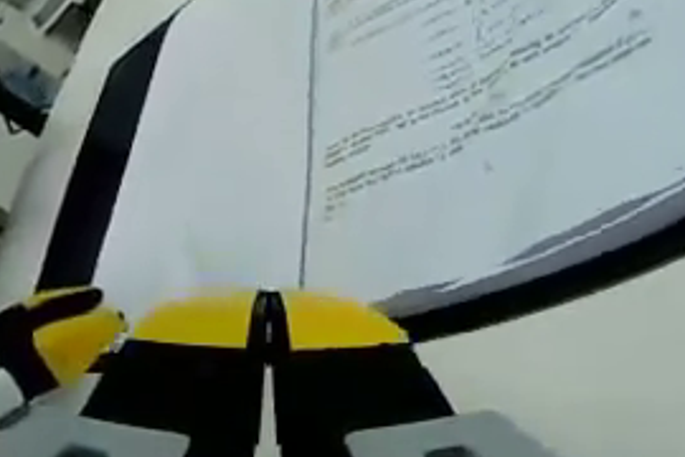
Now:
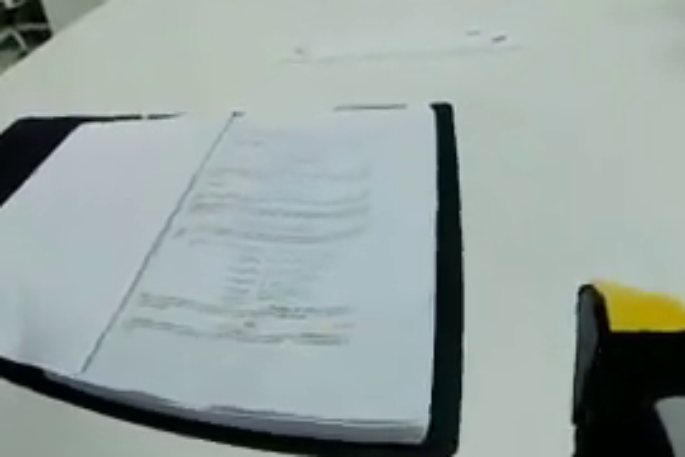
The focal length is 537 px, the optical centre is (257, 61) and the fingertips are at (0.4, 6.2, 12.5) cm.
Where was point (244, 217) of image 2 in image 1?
out of view
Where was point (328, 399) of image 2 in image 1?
[683, 133]
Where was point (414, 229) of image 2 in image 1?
out of view
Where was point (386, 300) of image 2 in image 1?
out of view
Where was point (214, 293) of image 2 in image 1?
[420, 87]
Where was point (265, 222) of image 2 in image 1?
out of view
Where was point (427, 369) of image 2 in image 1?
out of view
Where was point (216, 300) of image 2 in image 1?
[430, 94]
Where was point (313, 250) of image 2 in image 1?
out of view
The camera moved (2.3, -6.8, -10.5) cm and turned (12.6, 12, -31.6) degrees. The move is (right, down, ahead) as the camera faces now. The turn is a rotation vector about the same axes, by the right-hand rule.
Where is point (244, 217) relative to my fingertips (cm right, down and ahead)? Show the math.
Same point in image 1: out of view, so can't triangulate
Estimated depth ~ 35.7 cm
Right of the camera ~ -0.9 cm
Down from the camera ~ 10.7 cm
From the fingertips = (right, down, depth) - fingertips = (-0.9, 10.7, 35.7) - (0.4, 6.2, 12.5) = (-1.3, 4.5, 23.2) cm
Would closing now pinch that exact spot? no
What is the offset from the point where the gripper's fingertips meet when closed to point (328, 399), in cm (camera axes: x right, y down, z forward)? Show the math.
Same point in image 1: (683, 133)
Lens distortion: too large to triangulate
Estimated depth ~ 21.4 cm
Right of the camera ~ 3.3 cm
Down from the camera ~ 15.8 cm
From the fingertips = (right, down, depth) - fingertips = (3.3, 15.8, 21.4) - (0.4, 6.2, 12.5) = (2.9, 9.6, 8.9) cm
Would closing now pinch that exact spot? no
